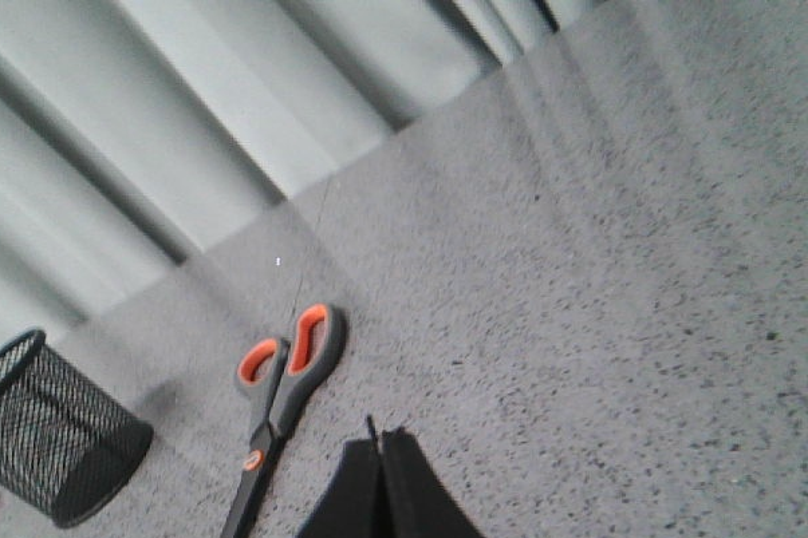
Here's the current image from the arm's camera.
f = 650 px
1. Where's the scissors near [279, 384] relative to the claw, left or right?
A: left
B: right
A
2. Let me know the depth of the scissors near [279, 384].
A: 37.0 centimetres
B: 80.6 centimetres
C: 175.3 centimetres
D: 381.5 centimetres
A
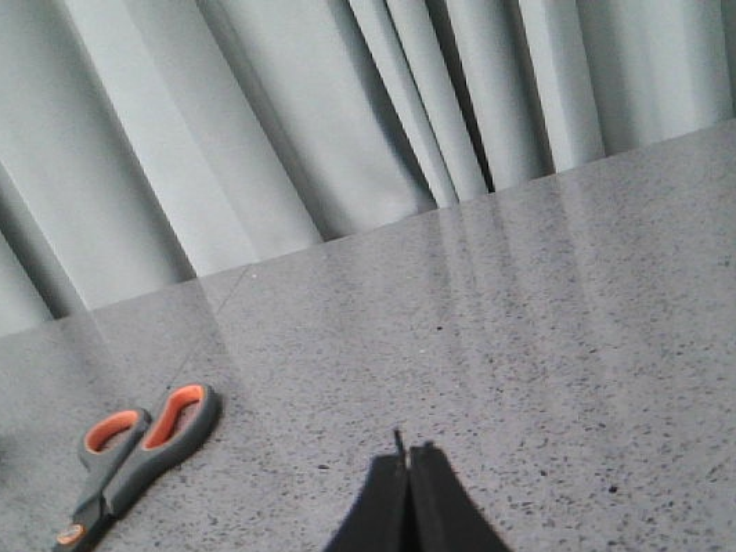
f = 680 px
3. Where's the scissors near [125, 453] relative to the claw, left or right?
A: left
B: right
A
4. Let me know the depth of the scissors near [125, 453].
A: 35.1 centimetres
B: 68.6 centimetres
A
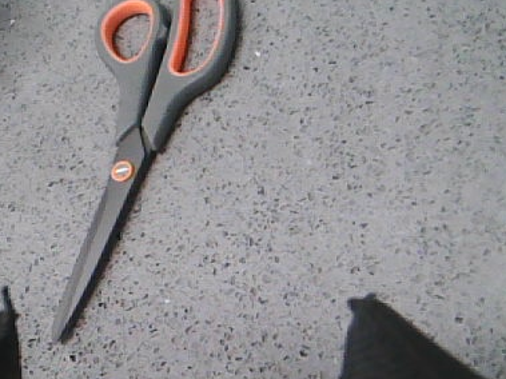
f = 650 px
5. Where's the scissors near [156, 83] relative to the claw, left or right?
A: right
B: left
B
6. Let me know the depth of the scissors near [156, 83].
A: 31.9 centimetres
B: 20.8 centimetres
A
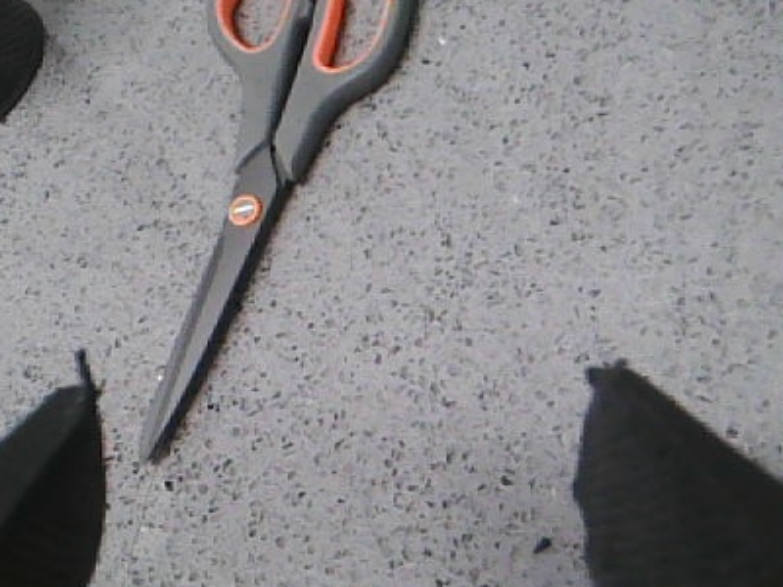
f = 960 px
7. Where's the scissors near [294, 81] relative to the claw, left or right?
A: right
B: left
B
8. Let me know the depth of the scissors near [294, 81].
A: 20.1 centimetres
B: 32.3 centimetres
B
